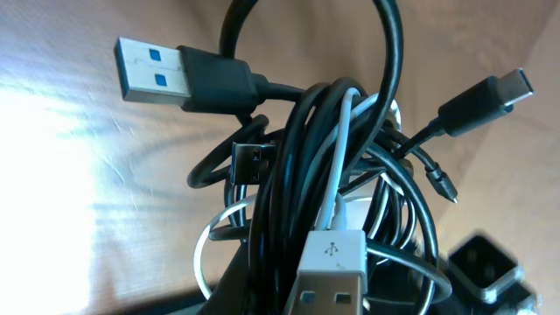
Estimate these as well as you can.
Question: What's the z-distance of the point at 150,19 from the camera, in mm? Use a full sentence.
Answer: The z-distance from the camera to the point at 150,19 is 198 mm.

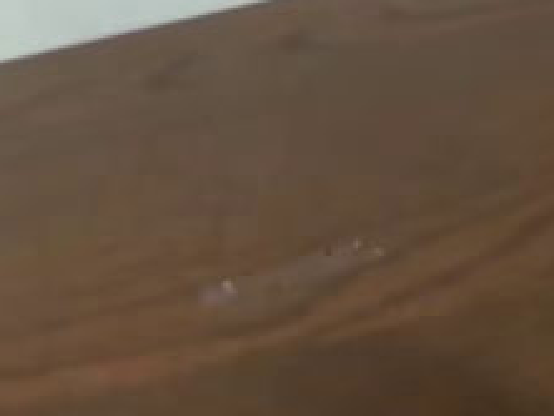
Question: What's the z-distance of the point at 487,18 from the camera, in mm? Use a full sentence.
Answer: The z-distance from the camera to the point at 487,18 is 526 mm.

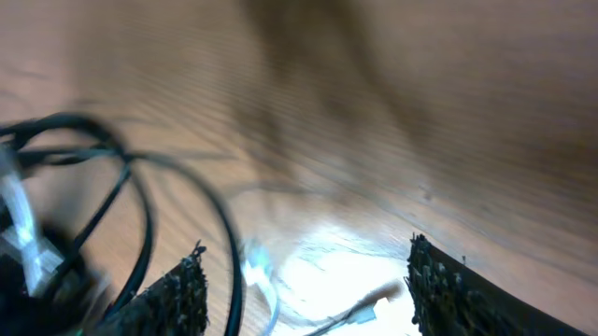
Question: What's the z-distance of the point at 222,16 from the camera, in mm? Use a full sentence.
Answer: The z-distance from the camera to the point at 222,16 is 286 mm.

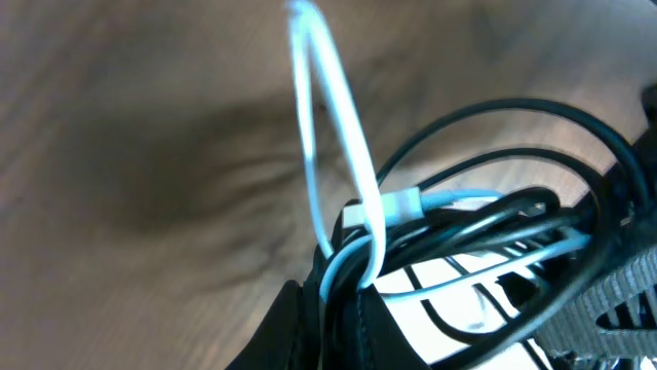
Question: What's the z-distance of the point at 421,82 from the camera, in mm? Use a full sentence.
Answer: The z-distance from the camera to the point at 421,82 is 218 mm.

